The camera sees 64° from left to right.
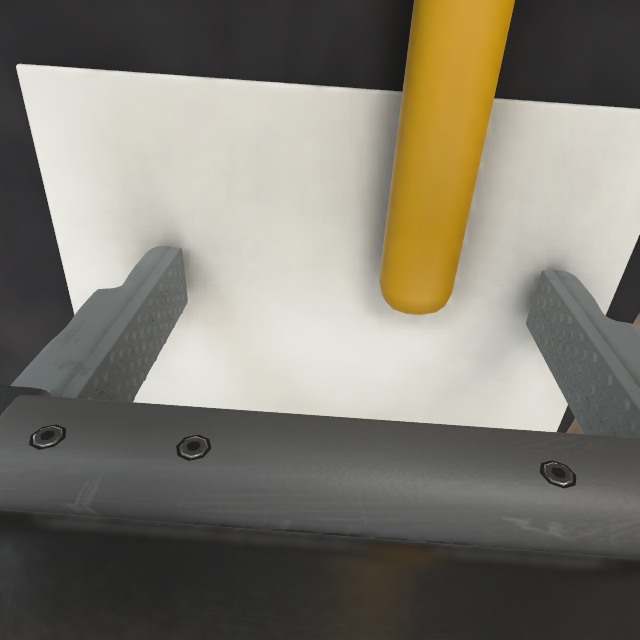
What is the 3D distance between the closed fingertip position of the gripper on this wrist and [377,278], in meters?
0.007

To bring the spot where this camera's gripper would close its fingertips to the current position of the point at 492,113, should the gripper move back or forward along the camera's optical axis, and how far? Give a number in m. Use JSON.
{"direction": "back", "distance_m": 0.027}

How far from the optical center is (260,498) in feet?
0.212

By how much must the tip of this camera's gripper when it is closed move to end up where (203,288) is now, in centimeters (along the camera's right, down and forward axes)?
(-5.1, 0.0, 0.8)

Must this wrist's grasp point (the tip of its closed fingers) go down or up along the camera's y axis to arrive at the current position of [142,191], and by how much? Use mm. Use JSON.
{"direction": "up", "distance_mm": 28}

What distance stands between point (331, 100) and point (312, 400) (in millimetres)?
106

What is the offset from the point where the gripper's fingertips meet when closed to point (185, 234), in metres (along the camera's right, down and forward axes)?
(-0.054, -0.016, -0.002)

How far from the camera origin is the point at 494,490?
0.067 metres

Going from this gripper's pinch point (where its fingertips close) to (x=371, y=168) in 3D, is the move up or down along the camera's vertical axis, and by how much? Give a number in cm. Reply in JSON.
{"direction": "up", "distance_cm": 3.2}

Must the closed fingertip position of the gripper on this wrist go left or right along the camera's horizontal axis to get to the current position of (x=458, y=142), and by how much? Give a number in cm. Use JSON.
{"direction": "right", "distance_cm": 2.1}

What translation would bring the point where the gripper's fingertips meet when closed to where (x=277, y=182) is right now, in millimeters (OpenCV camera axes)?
(-24, -30, -13)

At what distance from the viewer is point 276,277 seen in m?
0.167

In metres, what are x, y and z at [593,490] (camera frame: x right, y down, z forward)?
(0.036, 0.023, 0.068)

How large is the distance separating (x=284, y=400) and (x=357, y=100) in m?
0.109

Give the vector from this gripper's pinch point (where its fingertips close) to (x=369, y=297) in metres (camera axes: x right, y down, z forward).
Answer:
(0.004, 0.003, 0.005)

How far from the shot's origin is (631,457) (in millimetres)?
73

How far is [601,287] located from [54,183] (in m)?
0.172

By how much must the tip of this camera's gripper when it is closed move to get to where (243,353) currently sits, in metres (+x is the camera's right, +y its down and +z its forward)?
(-0.040, 0.023, 0.021)

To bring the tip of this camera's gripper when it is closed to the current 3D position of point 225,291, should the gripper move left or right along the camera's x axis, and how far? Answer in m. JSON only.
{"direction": "left", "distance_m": 0.044}

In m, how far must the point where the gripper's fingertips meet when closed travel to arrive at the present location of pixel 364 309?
0.011
